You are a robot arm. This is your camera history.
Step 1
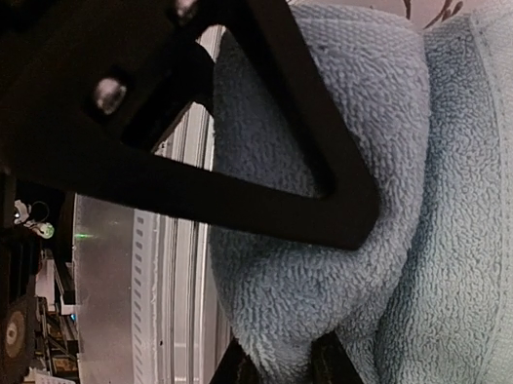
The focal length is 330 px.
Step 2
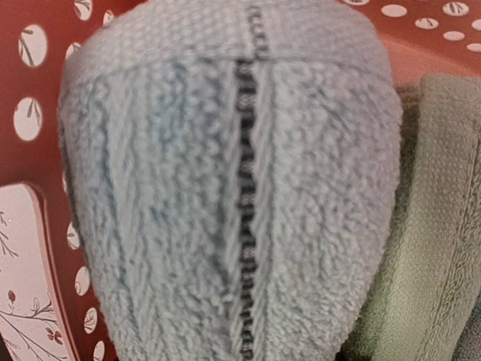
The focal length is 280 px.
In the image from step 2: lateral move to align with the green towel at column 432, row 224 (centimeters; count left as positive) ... -6
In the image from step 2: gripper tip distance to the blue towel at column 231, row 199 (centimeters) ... 7
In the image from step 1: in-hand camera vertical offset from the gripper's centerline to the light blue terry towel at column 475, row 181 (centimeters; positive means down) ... -5
